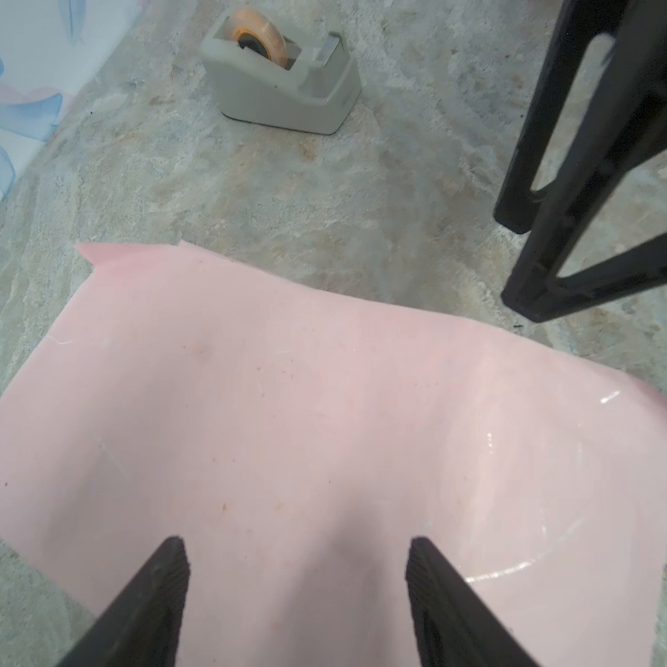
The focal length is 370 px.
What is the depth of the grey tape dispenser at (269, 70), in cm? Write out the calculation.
True size ≈ 12.3 cm
Opposite edges: (201, 51), (357, 96)
Size in the image = √((357 - 201)² + (96 - 51)²) = 162 px
Distance = focal length · true size / size in the image = 370 · 12.3 / 162 = 28.1 cm
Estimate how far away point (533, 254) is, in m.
0.10
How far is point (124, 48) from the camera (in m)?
0.41
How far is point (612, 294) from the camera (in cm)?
10.5
